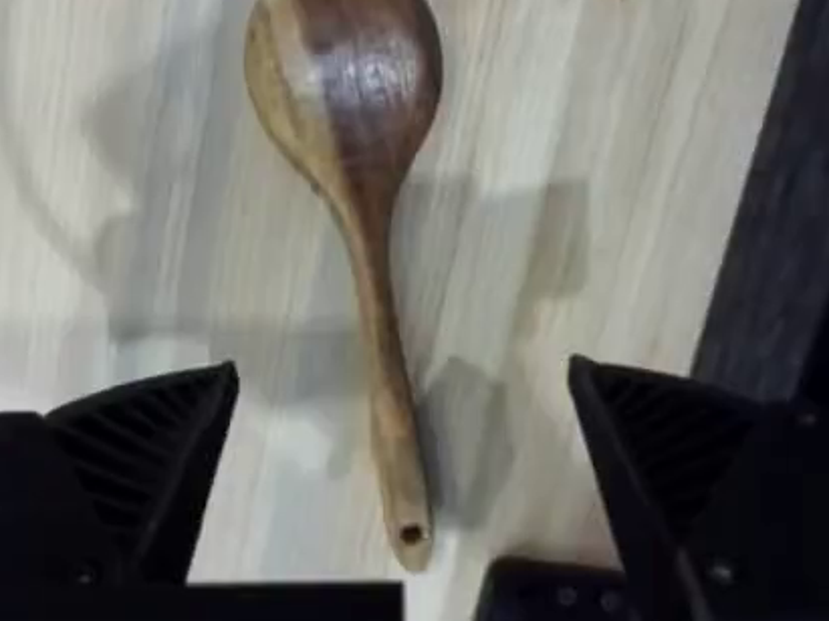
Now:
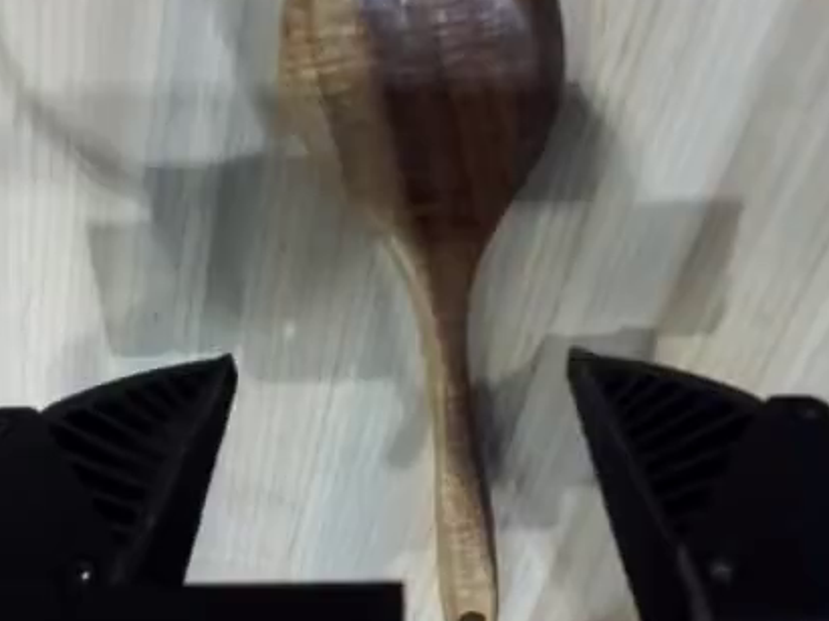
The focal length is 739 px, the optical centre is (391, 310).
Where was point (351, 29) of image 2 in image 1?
[297, 34]
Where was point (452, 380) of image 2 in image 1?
[380, 300]
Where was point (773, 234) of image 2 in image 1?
[599, 187]
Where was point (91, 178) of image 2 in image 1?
[99, 152]
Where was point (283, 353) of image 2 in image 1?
[246, 294]
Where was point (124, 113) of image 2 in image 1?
[127, 102]
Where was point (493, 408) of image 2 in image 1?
[415, 341]
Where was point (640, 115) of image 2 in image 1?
[496, 102]
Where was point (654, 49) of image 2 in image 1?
[500, 57]
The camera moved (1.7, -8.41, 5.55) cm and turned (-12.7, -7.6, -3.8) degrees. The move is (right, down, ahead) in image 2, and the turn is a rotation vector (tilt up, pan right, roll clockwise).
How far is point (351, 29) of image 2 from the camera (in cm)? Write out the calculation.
In image 1: (297, 34)
Lens distortion: small
Corrected for the turn = (297, 34) rotated by (12.7, 7.6, 3.8) degrees = (417, -174)
Shift in y = -174 - 29 = -203 px
Pixels from centre = -174 - 310 = -484 px
Depth = (focal length * move down - pixels from centre * move ahead) / shift = (739 * (-8.41) - (-484) * 5.55) / (-203) = (-6214.99 - (-2686.2)) / (-203) = -3528.79 / (-203) = 17.4 cm
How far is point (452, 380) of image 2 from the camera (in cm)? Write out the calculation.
In image 1: (380, 300)
Lens distortion: small
Corrected for the turn = (380, 300) rotated by (12.7, 7.6, 3.8) degrees = (486, 135)
Shift in y = 135 - 380 = -245 px
Pixels from centre = 135 - 310 = -175 px
Depth = (focal length * move down - pixels from centre * move ahead) / shift = (739 * (-8.41) - (-175) * 5.55) / (-245) = (-6214.99 - (-971.25)) / (-245) = -5243.74 / (-245) = 21.4 cm
